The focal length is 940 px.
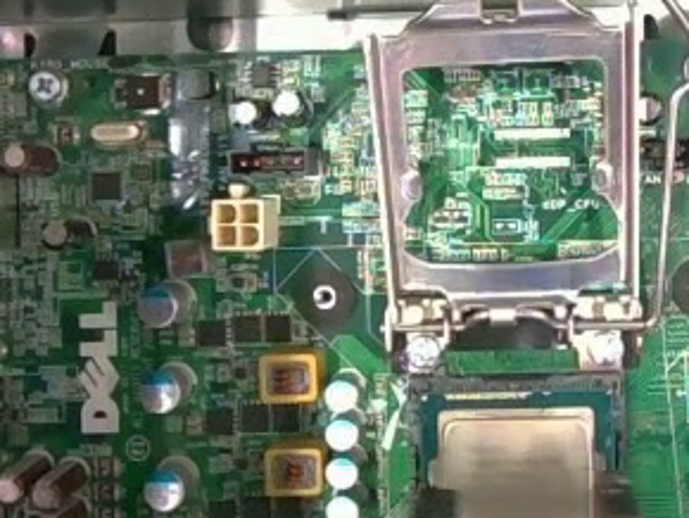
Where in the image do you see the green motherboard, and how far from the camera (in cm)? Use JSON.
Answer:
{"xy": [74, 293], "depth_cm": 20.3}

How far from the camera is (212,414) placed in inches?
7.84

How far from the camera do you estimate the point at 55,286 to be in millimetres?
203

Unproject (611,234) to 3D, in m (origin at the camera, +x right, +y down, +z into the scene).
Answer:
(0.054, -0.005, 0.184)

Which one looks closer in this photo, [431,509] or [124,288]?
[431,509]

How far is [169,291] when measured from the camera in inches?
7.54

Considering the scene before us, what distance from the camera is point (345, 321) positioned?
0.637 feet

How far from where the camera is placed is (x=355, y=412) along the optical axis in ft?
0.633

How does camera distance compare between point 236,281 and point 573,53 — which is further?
point 236,281

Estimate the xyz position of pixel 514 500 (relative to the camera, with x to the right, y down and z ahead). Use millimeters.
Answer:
(33, 46, 181)

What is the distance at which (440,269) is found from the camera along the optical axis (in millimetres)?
186

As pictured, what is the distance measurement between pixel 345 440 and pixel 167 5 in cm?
9.2

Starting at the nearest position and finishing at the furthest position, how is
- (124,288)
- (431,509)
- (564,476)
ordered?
1. (431,509)
2. (564,476)
3. (124,288)

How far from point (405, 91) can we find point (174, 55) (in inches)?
1.88

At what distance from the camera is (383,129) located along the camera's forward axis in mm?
169

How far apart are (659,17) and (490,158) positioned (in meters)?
0.047

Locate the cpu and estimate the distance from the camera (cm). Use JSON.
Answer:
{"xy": [516, 490], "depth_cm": 18.1}

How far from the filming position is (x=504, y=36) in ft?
0.523

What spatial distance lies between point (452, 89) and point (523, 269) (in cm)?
3.9
